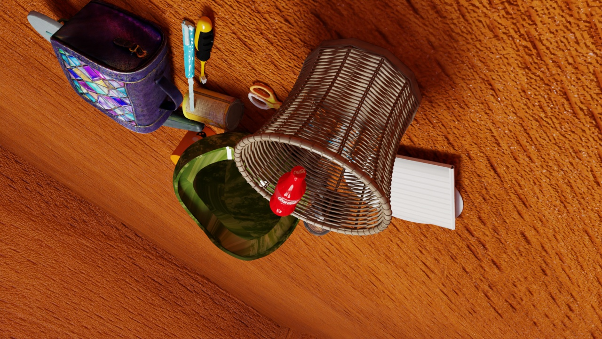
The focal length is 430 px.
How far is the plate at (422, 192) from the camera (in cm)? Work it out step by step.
Opposite edges: (390, 189), (463, 203)
True span across the line of sight ≈ 14.7 cm
Span in the image = √((463 − 390)² + (203 − 189)²) = 74 px
Depth = focal length × true span ÷ span in the image = 430 × 14.7 ÷ 74 = 85.4 cm
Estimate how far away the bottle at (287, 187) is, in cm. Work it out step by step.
Opposite edges: (303, 167), (274, 213)
True span across the line of sight ≈ 6.9 cm
Span in the image = √((303 − 274)² + (213 − 167)²) = 54 px
Depth = focal length × true span ÷ span in the image = 430 × 6.9 ÷ 54 = 54.9 cm
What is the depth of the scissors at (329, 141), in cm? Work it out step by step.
Opposite edges: (307, 124), (352, 148)
True span across the line of sight ≈ 9.4 cm
Span in the image = √((352 − 307)² + (148 − 124)²) = 51 px
Depth = focal length × true span ÷ span in the image = 430 × 9.4 ÷ 51 = 79.3 cm
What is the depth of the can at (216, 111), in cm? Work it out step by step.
Opposite edges: (182, 100), (242, 117)
True span across the line of sight ≈ 12.1 cm
Span in the image = √((242 − 182)² + (117 − 100)²) = 62 px
Depth = focal length × true span ÷ span in the image = 430 × 12.1 ÷ 62 = 83.9 cm
